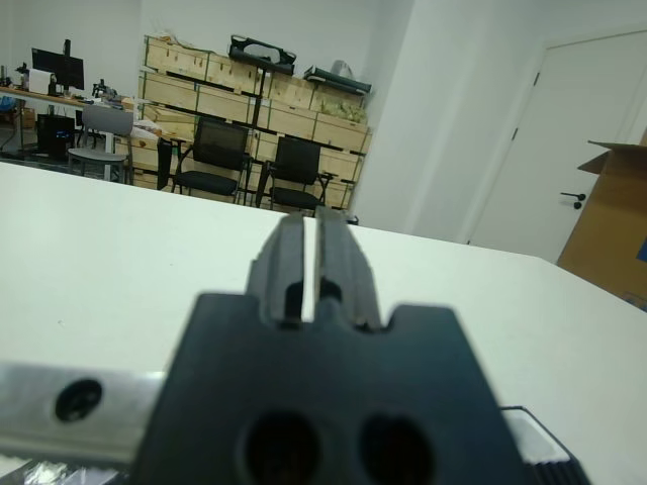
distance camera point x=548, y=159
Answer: It's about 2.138 metres away.
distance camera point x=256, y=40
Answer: It's about 2.678 metres away.
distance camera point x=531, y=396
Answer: It's about 0.282 metres away.
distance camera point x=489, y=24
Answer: It's about 2.318 metres away.
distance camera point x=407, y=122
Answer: It's about 2.595 metres away.
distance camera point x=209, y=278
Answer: It's about 0.345 metres away.
